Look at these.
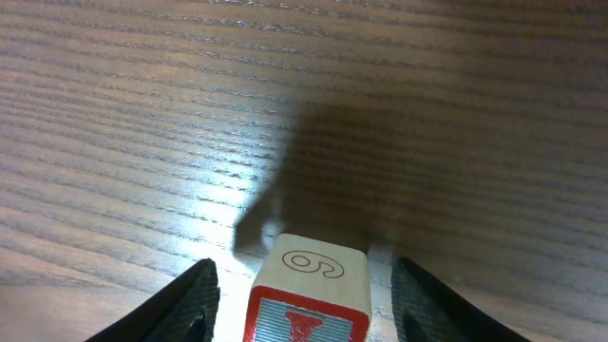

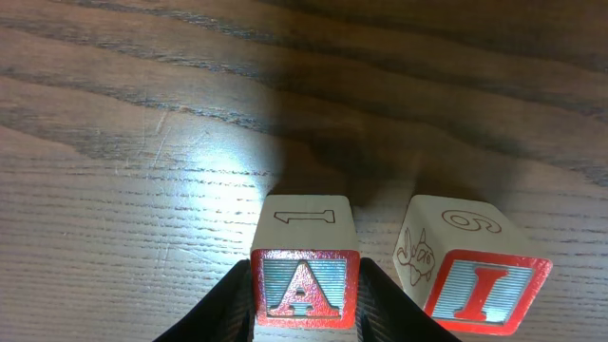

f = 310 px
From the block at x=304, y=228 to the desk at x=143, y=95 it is 6.5 cm.
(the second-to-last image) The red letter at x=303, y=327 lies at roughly 7.4 cm from the camera.
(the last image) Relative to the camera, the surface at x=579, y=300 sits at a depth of 12.7 cm.
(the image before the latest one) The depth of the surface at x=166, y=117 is 10.2 cm.
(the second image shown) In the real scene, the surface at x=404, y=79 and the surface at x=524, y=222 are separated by 7.2 cm, point to point.
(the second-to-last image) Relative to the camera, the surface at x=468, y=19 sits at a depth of 8.2 cm.
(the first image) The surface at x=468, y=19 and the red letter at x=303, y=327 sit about 9.0 cm from each other.
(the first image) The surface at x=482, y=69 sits 8.4 cm from the camera.
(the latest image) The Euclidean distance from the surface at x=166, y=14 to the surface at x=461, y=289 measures 11.4 cm.
